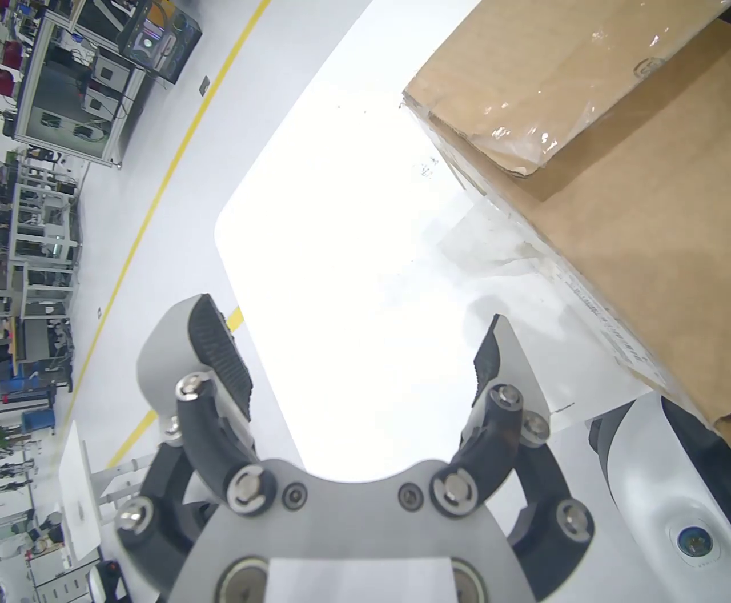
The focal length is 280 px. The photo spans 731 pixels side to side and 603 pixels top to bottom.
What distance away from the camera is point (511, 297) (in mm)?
279

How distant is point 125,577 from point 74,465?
2.483 meters

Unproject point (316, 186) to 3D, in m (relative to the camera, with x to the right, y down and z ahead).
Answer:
(-0.064, -0.186, 0.429)

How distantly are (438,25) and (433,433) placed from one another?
1.661 feet

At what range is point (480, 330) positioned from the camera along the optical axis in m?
0.295

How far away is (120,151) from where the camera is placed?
107.67 inches

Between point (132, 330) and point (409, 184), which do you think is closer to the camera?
point (409, 184)

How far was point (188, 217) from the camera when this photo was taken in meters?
1.883

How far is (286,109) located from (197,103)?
1023mm

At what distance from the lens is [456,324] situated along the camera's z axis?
0.310 meters

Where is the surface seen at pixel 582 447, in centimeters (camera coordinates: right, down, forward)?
(61.9, 39.4, 70.9)

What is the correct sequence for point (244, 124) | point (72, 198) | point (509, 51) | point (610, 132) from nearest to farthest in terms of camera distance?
point (610, 132) < point (509, 51) < point (244, 124) < point (72, 198)

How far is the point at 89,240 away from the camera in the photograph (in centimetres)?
328.6

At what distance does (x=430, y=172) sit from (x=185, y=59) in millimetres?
2809

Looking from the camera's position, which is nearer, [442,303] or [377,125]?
[442,303]

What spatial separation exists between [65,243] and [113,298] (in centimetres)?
176.9

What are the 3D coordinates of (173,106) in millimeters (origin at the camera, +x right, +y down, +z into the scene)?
(-1464, -1584, 2066)

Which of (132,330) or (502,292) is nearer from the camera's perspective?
(502,292)

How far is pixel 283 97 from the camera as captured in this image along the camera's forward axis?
1.373 meters

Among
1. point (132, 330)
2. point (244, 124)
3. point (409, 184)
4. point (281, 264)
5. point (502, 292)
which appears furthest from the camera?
point (132, 330)

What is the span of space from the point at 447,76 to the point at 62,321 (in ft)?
19.371

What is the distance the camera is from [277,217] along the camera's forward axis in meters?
0.476

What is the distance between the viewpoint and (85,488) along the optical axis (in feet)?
3.779
